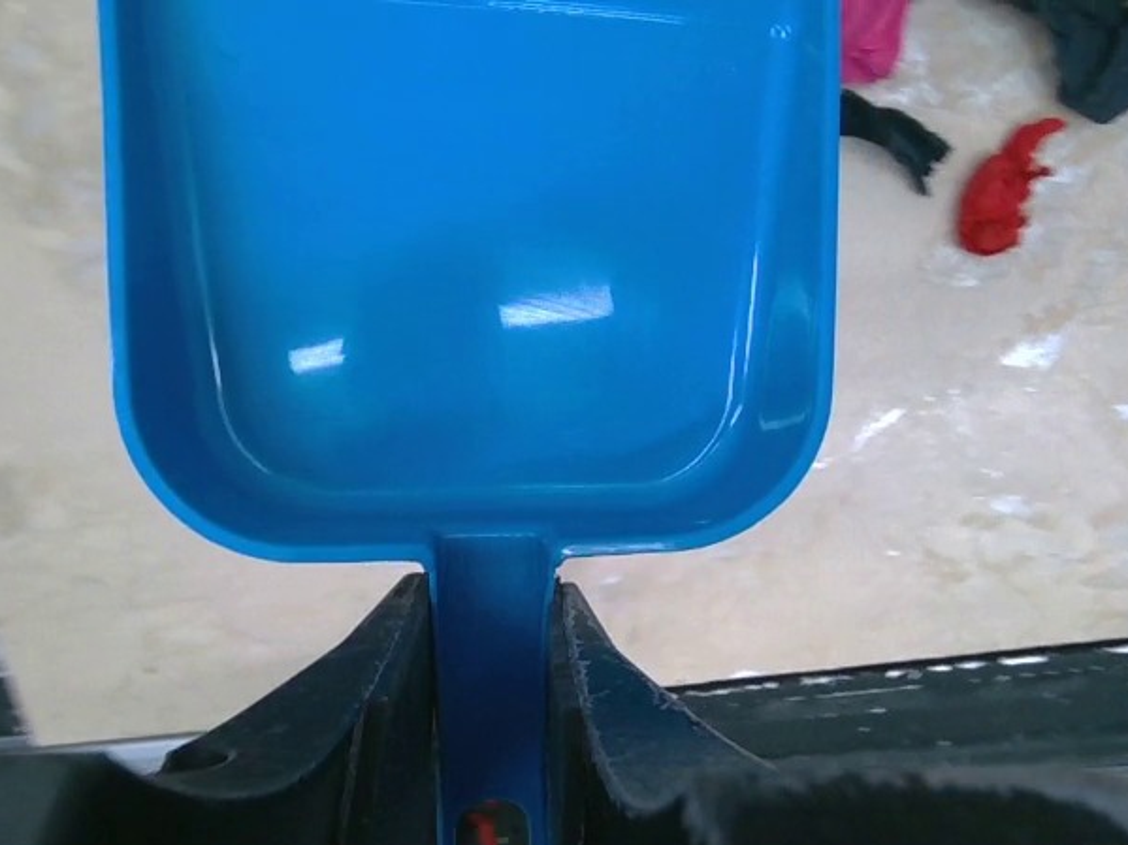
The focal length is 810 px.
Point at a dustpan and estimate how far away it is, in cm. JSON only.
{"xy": [469, 247], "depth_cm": 14.3}
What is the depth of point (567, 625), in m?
0.113
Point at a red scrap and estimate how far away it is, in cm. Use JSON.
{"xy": [1000, 183], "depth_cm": 31.3}
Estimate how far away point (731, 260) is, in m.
0.149
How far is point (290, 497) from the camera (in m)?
0.142
